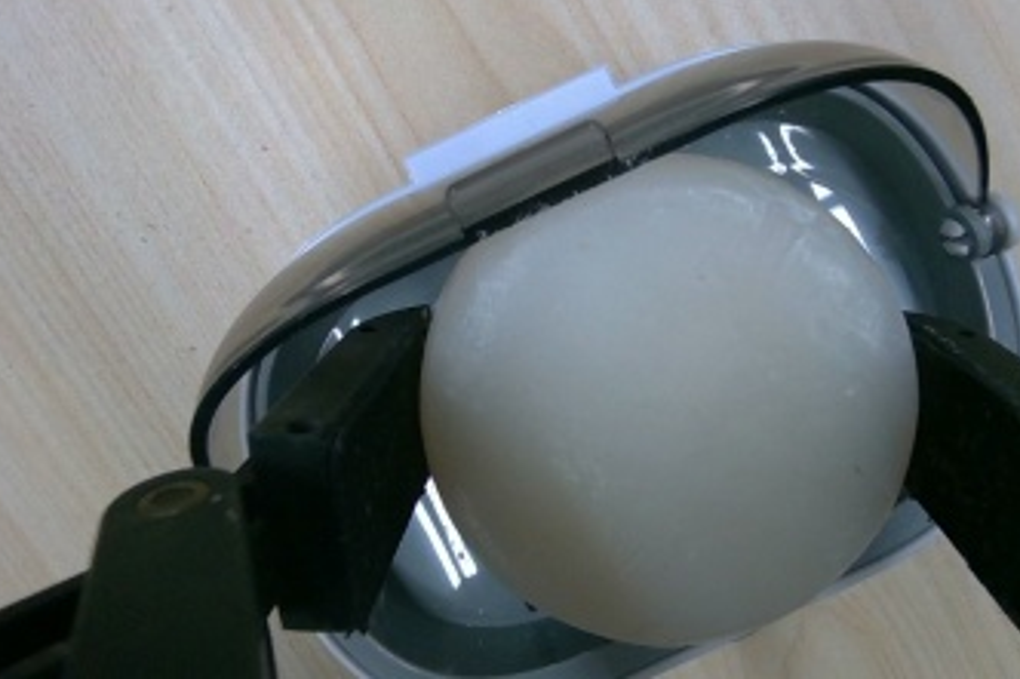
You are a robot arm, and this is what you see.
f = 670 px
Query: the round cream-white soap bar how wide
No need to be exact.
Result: I'd estimate 0.06 m.
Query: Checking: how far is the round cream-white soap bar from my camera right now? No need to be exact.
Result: The camera is 0.08 m from the round cream-white soap bar.
